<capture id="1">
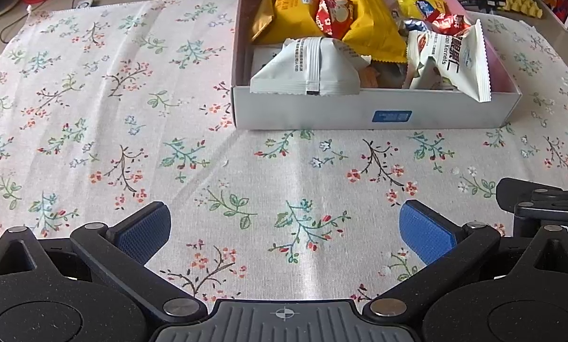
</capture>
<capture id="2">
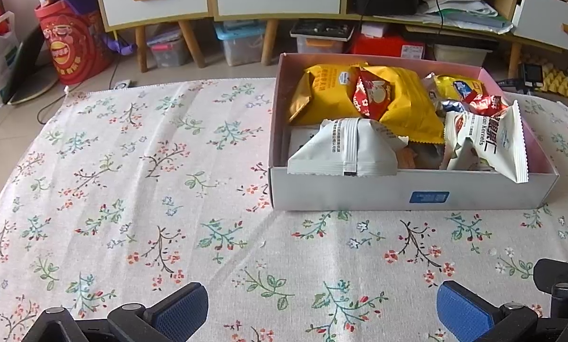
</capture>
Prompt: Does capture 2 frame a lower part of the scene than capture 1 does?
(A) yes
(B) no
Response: B

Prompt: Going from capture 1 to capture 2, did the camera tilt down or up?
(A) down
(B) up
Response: B

